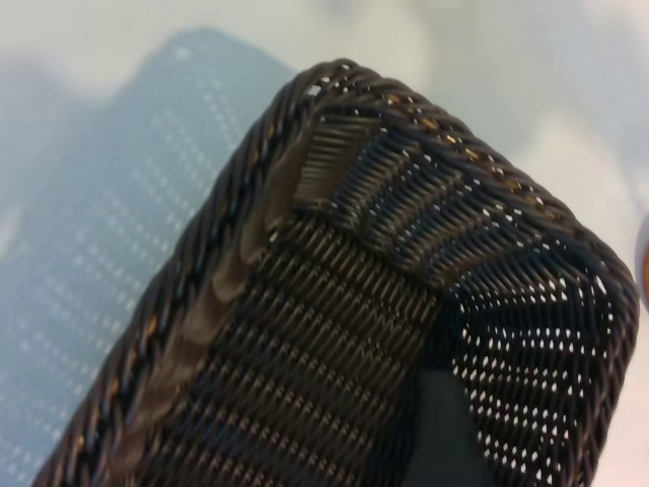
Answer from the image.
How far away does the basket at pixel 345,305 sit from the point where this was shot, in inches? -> Maybe 8.8 inches.
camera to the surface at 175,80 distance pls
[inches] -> It's about 8.5 inches away.
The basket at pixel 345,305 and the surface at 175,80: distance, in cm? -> I get 11.7 centimeters.
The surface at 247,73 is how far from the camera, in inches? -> It's 9.0 inches away.
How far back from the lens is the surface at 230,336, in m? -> Close to 0.202 meters.
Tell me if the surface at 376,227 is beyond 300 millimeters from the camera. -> No
